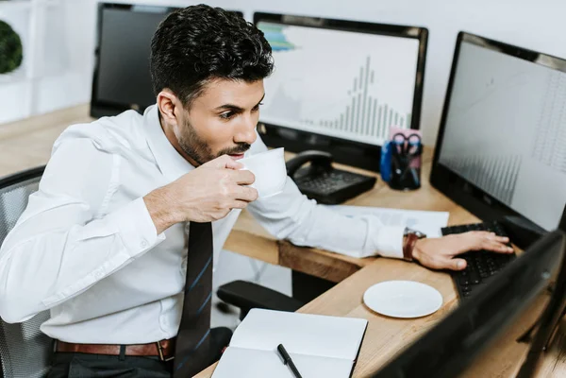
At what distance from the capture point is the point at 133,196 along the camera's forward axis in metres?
1.35

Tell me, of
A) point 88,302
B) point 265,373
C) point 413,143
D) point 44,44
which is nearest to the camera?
point 265,373

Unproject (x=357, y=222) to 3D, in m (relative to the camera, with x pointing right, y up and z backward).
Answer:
(0.18, -0.08, -1.60)

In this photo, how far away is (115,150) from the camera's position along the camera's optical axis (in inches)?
52.1

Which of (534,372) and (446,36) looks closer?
(534,372)

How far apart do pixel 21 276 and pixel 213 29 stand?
543mm

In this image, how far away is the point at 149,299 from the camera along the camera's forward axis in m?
1.38

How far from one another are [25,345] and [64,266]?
289mm

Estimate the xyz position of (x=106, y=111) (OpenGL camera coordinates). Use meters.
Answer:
(-0.66, 0.29, -2.55)

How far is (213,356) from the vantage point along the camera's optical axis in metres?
1.47

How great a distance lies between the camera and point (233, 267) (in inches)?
117

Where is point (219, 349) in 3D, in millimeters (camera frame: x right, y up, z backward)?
(-140, -351, -1493)

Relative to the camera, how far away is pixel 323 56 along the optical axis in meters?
2.10

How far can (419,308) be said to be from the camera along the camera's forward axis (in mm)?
1303

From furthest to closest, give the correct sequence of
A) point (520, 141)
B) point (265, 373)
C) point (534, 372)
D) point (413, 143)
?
point (413, 143)
point (520, 141)
point (265, 373)
point (534, 372)

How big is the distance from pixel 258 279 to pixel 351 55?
1291mm

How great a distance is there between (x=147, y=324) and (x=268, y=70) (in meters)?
0.57

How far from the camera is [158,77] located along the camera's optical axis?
1.31 metres

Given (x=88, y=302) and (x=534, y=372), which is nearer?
(x=534, y=372)

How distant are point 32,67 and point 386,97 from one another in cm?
170

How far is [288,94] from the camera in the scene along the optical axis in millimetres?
2203

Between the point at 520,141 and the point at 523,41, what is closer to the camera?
the point at 520,141

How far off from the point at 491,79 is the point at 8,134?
171 cm
